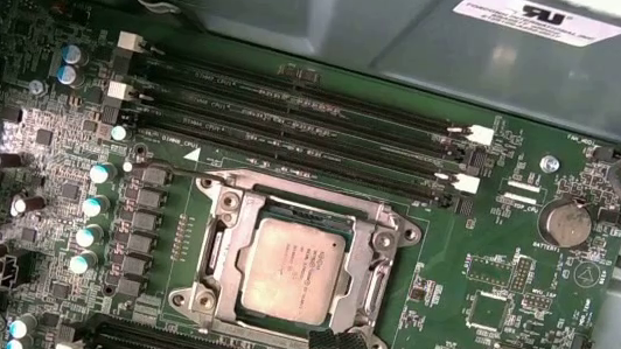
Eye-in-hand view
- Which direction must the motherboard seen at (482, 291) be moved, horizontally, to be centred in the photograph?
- left
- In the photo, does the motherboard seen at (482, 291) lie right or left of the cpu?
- right
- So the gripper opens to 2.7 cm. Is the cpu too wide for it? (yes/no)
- yes
